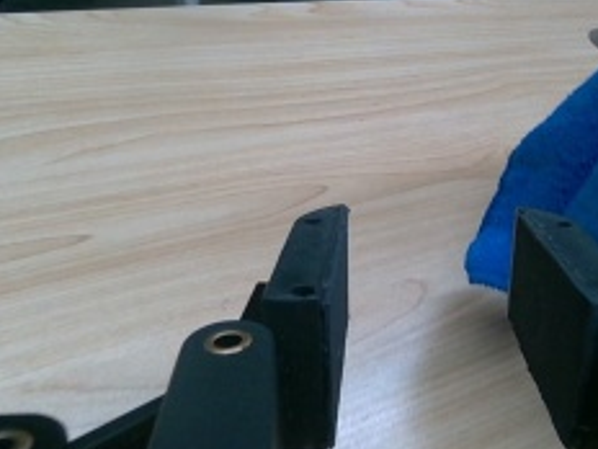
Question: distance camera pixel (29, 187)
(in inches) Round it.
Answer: 10

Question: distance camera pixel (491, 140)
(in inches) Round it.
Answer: 11

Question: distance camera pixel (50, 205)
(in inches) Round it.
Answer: 9

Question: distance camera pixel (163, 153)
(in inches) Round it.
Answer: 10

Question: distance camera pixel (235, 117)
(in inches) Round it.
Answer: 11

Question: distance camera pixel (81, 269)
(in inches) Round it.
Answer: 9

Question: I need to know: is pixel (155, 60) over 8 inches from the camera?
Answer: yes

